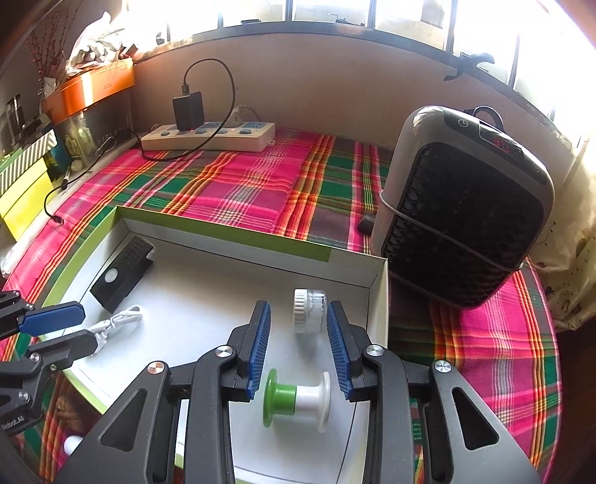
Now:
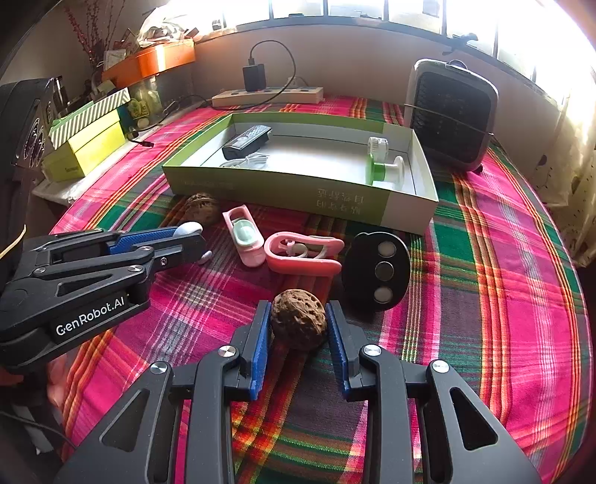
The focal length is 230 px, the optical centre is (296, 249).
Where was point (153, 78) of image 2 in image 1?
[81, 114]
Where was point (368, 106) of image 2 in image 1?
[332, 153]
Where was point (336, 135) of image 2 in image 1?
[251, 256]
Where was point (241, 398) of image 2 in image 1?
on the gripper
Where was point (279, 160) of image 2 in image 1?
[158, 316]
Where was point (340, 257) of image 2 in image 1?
out of view
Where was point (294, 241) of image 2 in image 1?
out of view
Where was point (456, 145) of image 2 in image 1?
[457, 282]
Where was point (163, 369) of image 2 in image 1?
on the gripper
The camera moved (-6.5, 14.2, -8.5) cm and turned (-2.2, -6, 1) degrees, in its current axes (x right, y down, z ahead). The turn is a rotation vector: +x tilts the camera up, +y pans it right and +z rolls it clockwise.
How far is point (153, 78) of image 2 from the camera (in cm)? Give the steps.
Same point in image 1: (81, 114)
Lens distortion: too large to triangulate
Depth ≈ 35.7 cm
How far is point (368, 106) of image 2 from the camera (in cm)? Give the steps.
Same point in image 1: (332, 153)
Lens distortion: too large to triangulate
Depth ≈ 39.9 cm
